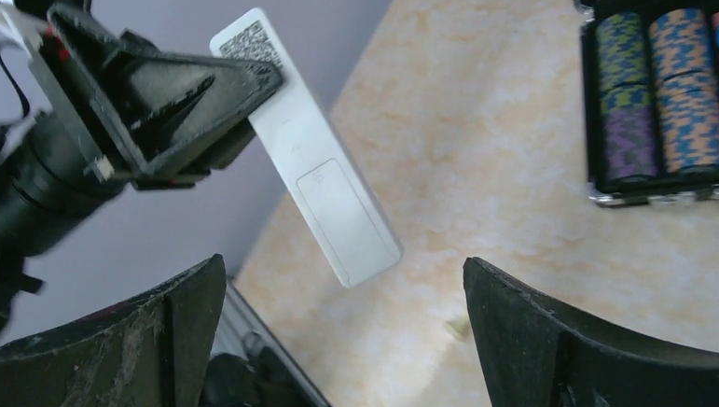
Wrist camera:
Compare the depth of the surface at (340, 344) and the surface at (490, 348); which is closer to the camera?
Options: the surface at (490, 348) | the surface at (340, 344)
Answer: the surface at (490, 348)
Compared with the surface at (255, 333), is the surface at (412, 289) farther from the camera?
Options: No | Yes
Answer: No
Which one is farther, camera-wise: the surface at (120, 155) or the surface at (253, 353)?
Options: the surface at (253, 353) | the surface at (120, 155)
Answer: the surface at (253, 353)
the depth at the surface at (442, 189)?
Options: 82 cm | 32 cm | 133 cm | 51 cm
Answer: 51 cm
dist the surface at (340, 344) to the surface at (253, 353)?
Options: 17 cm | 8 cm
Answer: 17 cm
